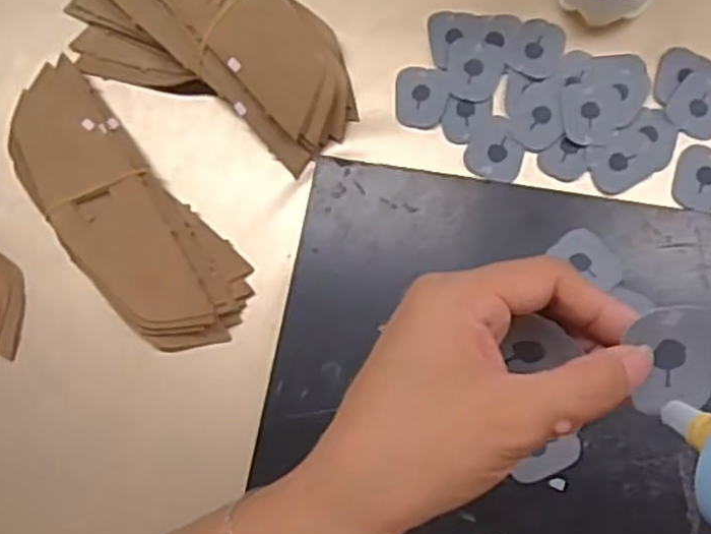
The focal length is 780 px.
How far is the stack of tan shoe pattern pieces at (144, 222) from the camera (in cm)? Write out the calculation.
Opposite edges: (20, 98), (229, 339)
Physical size ≈ 19.2 cm
Size in the image = √((229 − 20)² + (339 − 98)²) = 319 px
Distance = focal length × physical size ÷ size in the image = 780 × 19.2 ÷ 319 = 46.9 cm
